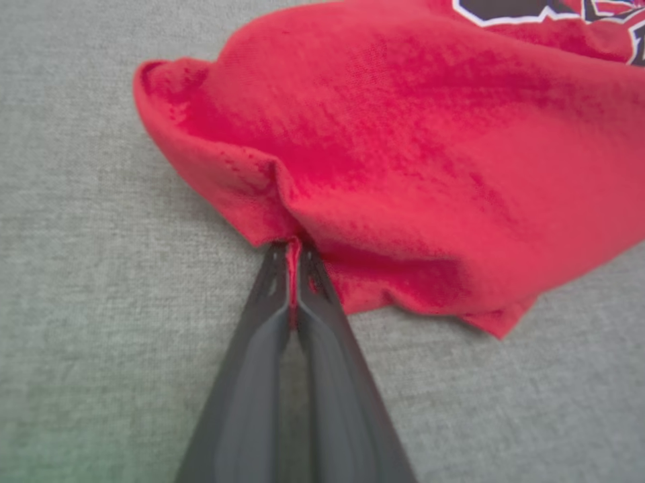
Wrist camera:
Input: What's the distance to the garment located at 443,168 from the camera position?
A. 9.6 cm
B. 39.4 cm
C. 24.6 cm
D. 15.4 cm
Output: A
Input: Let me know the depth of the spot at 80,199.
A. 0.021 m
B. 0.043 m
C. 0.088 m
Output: C
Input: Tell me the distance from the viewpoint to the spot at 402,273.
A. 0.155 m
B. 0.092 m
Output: B
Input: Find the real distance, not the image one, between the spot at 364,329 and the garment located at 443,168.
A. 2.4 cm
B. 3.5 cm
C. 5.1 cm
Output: C
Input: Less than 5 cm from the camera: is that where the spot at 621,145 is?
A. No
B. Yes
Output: A
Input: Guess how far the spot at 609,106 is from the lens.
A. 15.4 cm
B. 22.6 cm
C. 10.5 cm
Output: C
